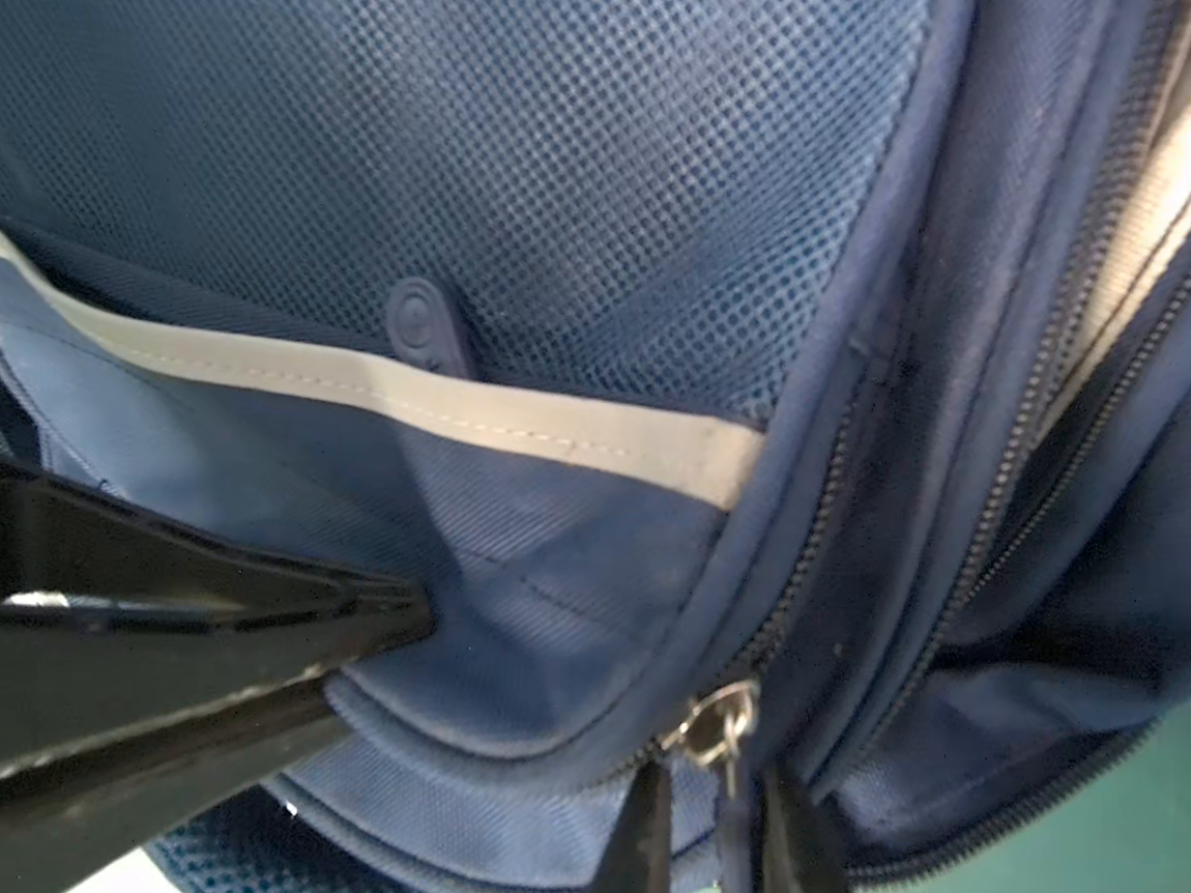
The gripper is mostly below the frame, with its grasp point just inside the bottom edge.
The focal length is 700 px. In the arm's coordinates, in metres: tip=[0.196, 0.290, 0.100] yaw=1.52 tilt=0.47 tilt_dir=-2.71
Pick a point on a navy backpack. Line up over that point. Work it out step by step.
Navy backpack: at (836, 260)
Spot straight below the gripper: (697, 823)
Gap right in the picture ≈ 0.018 m
Gap up in the picture ≈ 0.070 m
Picture right, in the arm's axes = (cos(yaw), sin(yaw)) = (cos(1.52), sin(1.52)) = (0.051, 0.999)
Picture up, in the arm's axes = (-sin(yaw), cos(yaw)) = (-0.999, 0.051)
Move = gap right * picture right + gap up * picture up = 0.018 * (0.051, 0.999) + 0.070 * (-0.999, 0.051) = (-0.069, 0.022) m
New position = tip + move = (0.196, 0.290) + (-0.069, 0.022) = (0.127, 0.312) m
Distance to move = sqrt((-0.069)^2 + 0.022^2) = 0.072 m
Lined up before moving (within 0.02 m)? 0.072 >= 0.02, so no
